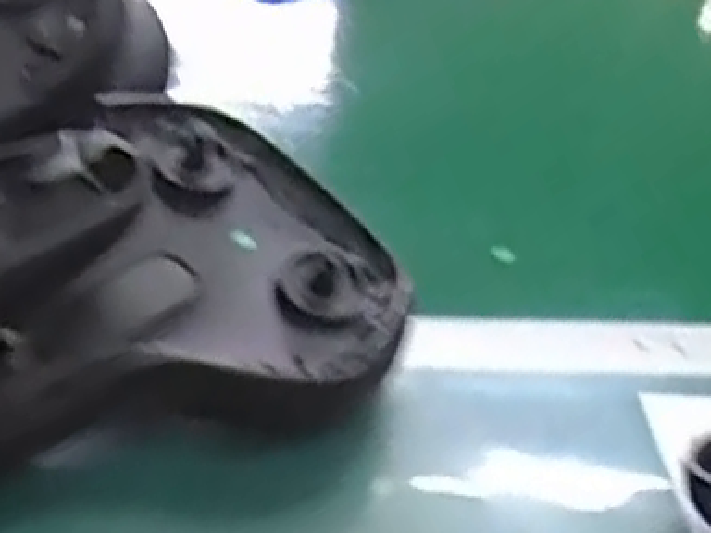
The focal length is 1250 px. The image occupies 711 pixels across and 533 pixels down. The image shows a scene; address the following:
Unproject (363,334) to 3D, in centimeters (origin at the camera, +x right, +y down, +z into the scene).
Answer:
(0.3, 3.0, 55.4)

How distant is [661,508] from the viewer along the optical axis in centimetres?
54.6

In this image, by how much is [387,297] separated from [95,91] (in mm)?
164

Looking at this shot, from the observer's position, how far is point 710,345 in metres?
0.661

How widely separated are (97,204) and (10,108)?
7.5cm

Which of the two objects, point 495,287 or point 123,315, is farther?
point 495,287

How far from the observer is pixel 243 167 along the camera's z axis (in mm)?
625

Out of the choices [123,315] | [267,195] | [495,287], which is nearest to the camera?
[123,315]

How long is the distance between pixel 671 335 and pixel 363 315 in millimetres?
181

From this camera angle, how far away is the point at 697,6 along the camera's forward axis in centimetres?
128.3

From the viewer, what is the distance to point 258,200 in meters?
0.616

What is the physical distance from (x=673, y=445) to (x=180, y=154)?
0.269m

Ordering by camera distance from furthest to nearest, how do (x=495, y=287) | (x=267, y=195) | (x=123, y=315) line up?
(x=495, y=287) > (x=267, y=195) > (x=123, y=315)

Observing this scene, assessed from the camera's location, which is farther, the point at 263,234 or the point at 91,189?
the point at 263,234

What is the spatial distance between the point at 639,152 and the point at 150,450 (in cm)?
95.8

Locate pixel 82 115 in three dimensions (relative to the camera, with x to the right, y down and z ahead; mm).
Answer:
(-125, -69, 566)

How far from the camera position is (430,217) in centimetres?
134.8

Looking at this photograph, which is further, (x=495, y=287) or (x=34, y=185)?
(x=495, y=287)

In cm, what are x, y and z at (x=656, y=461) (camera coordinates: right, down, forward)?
(13.9, 9.0, 60.1)

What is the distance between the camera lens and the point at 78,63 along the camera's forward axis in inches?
21.45

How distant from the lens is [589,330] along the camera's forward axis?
65.5cm

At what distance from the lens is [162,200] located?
59.1 cm

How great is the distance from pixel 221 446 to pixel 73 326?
0.084 m
